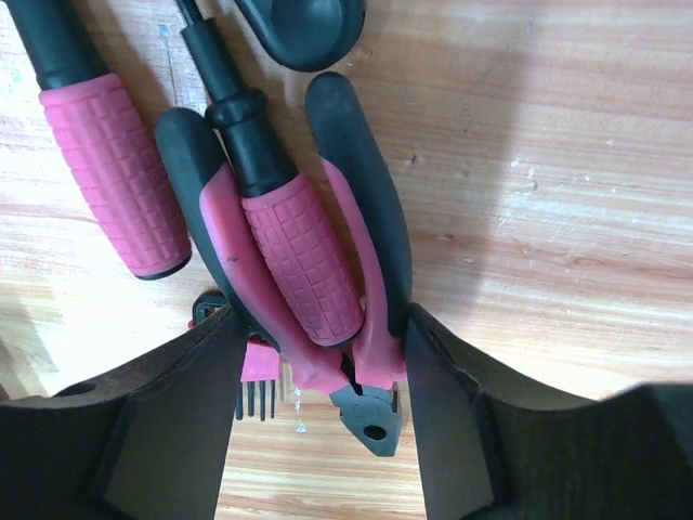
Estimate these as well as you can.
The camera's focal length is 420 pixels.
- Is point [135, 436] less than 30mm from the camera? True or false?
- False
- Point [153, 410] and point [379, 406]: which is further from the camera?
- Point [379, 406]
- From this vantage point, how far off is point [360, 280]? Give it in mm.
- 138mm
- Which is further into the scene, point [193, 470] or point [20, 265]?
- Point [20, 265]
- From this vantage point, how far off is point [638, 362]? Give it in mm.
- 159mm
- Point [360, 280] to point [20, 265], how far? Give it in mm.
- 126mm
